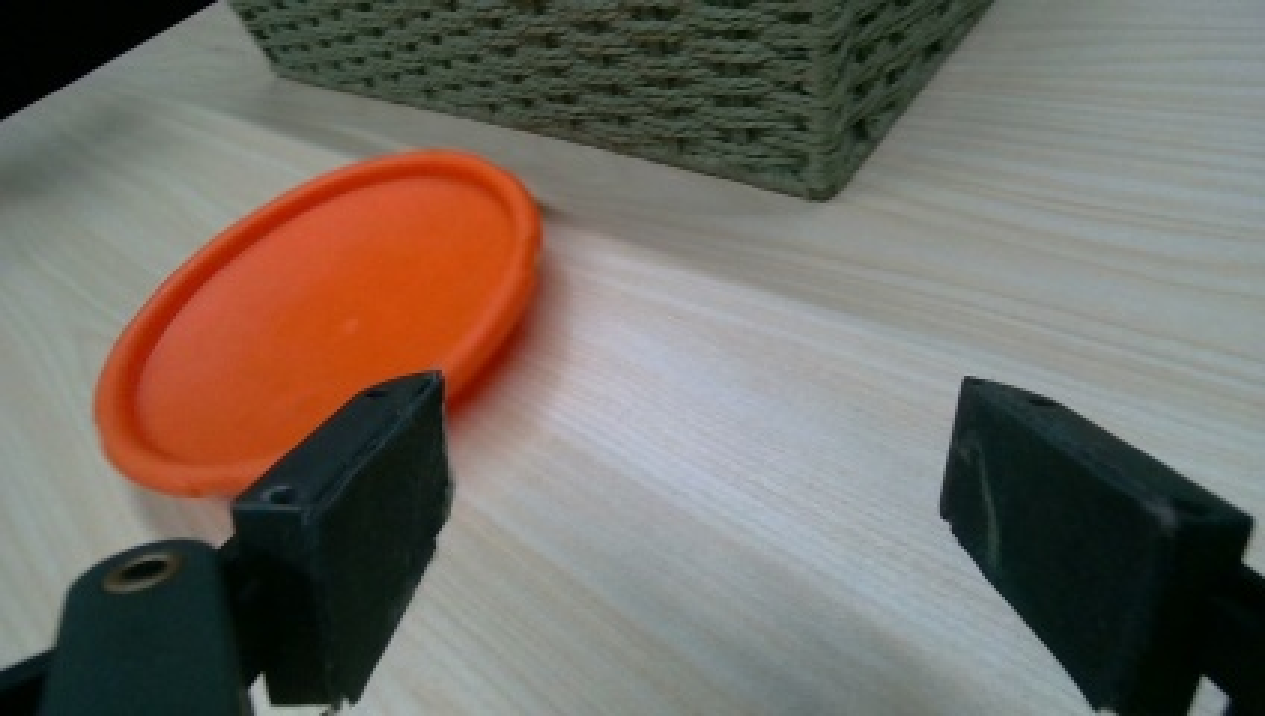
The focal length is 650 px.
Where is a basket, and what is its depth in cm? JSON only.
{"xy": [750, 90], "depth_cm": 19.8}
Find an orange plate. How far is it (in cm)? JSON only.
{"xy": [362, 287], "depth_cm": 23.4}
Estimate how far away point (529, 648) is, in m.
0.143
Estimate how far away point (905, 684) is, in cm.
12.1
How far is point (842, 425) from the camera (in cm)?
15.9
